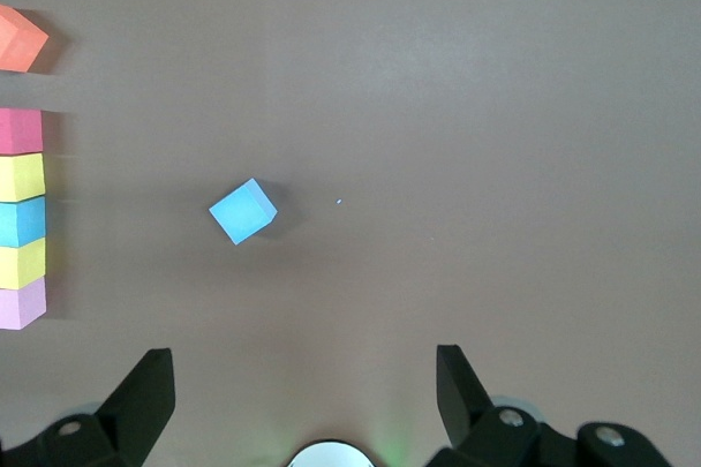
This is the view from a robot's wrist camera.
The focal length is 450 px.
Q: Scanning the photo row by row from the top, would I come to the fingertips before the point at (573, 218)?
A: No.
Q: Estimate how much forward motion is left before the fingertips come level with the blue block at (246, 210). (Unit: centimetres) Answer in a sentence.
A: Along the gripper's pointing direction, the blue block at (246, 210) lies ahead of the fingertips by 42.4 cm.
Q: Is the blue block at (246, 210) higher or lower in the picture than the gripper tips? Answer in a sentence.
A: In the picture, the blue block at (246, 210) appears higher than the gripper tips.
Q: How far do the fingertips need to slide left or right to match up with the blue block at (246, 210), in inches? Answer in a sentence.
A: Measured left/right from the fingertips, the blue block at (246, 210) sits 4.0 in to the left.
